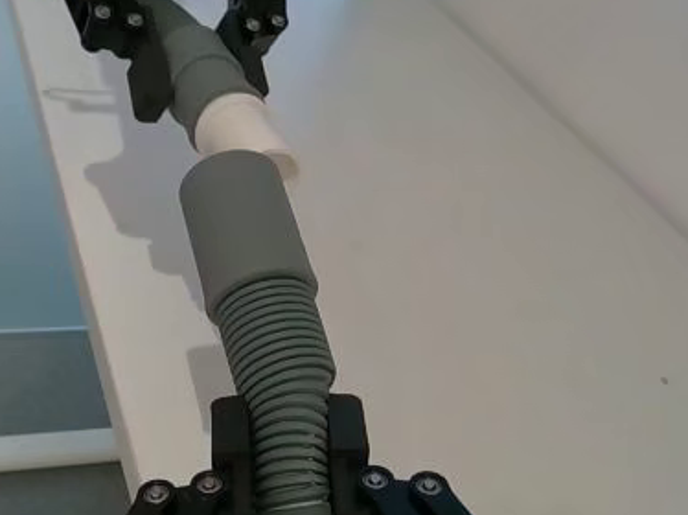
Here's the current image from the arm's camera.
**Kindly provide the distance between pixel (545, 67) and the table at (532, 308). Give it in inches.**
15.4 inches.

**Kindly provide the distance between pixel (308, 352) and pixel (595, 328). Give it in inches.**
12.9 inches.

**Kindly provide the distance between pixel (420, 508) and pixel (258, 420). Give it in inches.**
1.6 inches.

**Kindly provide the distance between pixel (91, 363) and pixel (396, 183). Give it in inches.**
36.0 inches.

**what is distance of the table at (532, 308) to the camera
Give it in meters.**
0.453 meters.

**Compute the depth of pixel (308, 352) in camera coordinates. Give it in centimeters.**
17.3 centimeters.

